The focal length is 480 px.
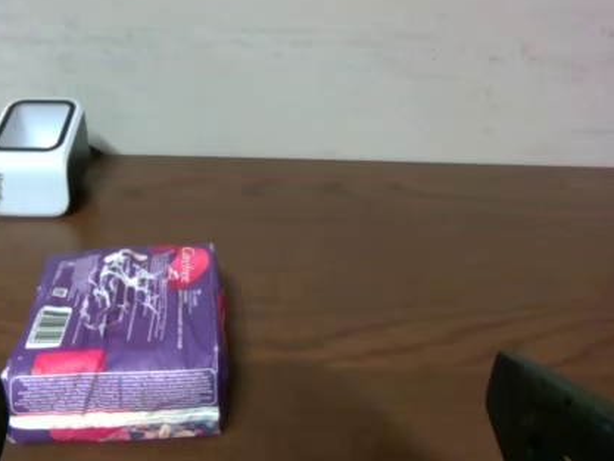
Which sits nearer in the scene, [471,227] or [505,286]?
[505,286]

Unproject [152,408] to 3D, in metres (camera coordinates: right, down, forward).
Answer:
(-0.081, 0.094, 0.242)

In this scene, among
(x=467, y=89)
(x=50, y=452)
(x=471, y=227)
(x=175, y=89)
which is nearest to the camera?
(x=50, y=452)

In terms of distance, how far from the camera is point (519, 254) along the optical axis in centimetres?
46.1

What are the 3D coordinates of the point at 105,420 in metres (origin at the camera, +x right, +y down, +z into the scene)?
(-0.106, 0.101, 0.239)

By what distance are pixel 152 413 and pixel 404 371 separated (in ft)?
0.542

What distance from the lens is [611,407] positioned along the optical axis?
7.7 cm

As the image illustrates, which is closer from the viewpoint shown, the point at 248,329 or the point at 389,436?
the point at 389,436

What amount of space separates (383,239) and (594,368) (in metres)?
0.187

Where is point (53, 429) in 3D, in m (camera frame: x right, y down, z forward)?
(-0.134, 0.106, 0.237)

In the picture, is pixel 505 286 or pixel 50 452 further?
pixel 505 286

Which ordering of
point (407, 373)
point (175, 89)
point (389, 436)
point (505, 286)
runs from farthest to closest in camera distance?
point (175, 89)
point (505, 286)
point (407, 373)
point (389, 436)

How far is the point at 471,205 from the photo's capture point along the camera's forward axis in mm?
538

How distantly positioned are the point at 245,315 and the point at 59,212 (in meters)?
0.228

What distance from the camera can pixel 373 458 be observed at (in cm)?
26.9

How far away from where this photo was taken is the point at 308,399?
297 mm

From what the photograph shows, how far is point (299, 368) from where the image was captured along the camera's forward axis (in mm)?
317

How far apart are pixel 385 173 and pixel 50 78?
1.350 feet

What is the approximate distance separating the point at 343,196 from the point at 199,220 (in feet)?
0.532

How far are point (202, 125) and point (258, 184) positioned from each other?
0.111m

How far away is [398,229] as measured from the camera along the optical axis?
48.2cm

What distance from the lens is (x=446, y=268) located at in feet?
1.409

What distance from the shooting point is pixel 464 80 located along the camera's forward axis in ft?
1.906
